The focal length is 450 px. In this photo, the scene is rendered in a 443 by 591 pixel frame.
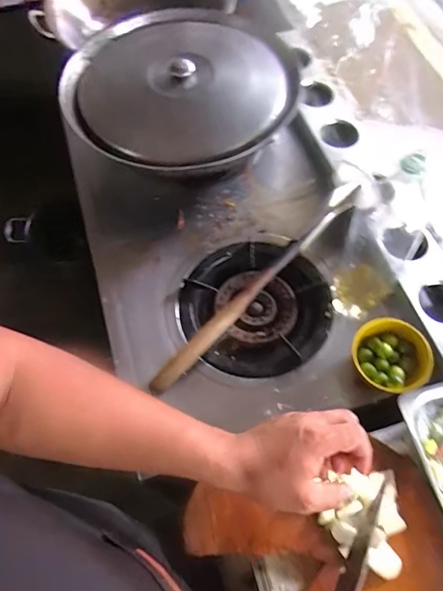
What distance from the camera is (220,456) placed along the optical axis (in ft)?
1.414

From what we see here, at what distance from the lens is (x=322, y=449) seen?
42.8 centimetres

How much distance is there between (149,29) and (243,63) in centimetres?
26.1

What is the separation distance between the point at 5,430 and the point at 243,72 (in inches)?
28.53

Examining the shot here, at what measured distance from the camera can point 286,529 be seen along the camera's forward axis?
1.795 ft

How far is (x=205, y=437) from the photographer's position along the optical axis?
0.437m

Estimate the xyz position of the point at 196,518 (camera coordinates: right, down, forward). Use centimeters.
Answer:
(-3.1, 28.5, 57.2)

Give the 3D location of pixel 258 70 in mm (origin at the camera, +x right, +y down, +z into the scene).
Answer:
(68, -408, 825)

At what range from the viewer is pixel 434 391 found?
1.952ft

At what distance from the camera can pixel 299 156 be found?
2.929 ft

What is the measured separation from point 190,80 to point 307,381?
574 millimetres

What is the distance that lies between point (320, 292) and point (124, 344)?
342mm

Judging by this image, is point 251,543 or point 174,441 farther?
point 251,543

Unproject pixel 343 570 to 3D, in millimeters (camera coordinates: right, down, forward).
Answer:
(138, 313, 498)

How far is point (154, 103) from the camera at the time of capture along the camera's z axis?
0.836 m

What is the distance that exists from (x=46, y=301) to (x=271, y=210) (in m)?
0.997

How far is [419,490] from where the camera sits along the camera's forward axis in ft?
1.819

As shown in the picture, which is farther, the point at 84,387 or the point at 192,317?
the point at 192,317

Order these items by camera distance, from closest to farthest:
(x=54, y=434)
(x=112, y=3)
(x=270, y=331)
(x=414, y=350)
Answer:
(x=54, y=434), (x=414, y=350), (x=270, y=331), (x=112, y=3)

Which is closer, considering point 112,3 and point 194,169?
point 194,169

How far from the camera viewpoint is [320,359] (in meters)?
0.722

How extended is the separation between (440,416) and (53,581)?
1.728 feet

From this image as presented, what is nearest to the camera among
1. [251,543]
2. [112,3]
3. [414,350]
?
[251,543]
